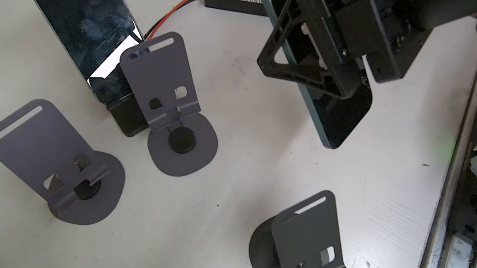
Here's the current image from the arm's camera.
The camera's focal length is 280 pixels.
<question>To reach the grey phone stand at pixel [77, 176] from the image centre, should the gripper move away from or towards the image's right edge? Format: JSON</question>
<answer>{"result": "away from"}</answer>
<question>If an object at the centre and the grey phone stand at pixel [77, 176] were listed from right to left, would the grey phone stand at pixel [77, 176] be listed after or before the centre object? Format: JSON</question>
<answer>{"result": "after"}</answer>
